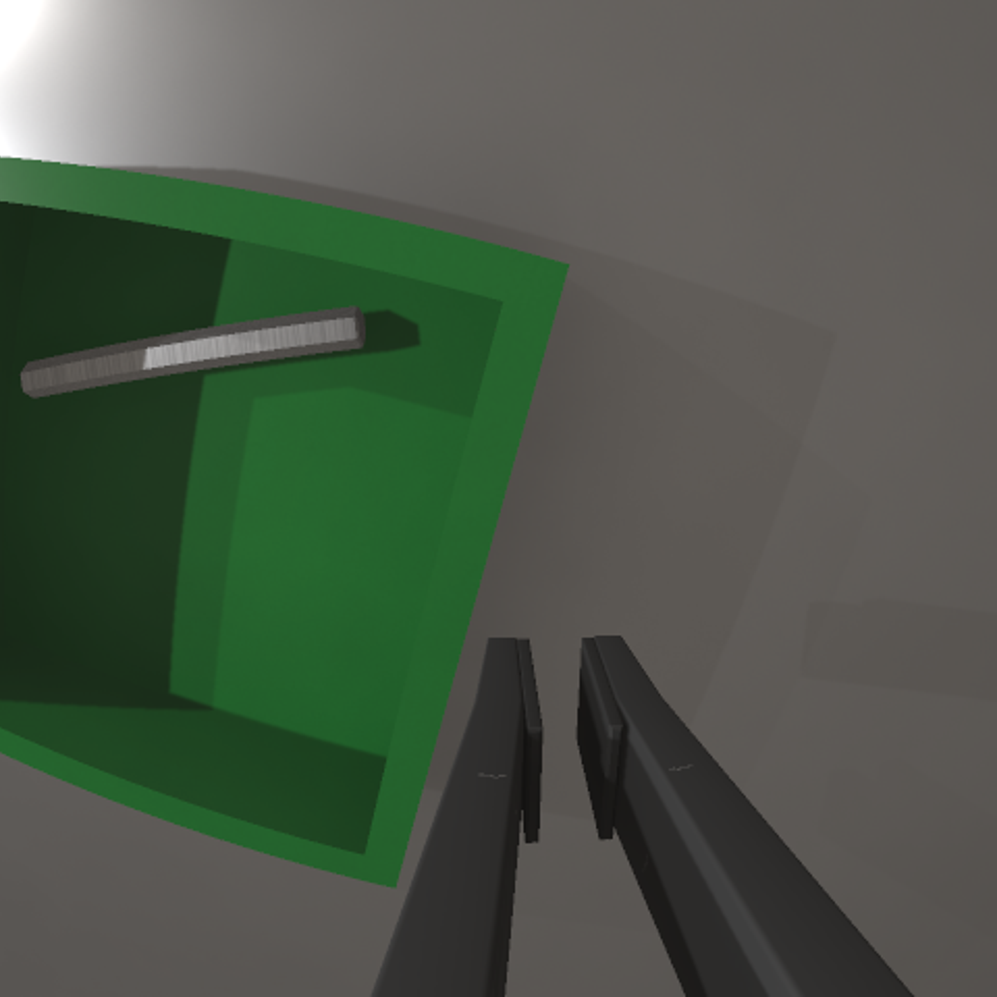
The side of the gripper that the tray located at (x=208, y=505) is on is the left.
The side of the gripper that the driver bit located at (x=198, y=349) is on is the left.
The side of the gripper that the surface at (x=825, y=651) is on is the right.
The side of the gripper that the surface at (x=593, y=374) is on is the right.
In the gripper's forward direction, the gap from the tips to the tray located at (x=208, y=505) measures 4.3 centimeters.
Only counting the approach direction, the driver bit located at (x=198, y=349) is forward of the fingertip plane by 3.5 centimeters.
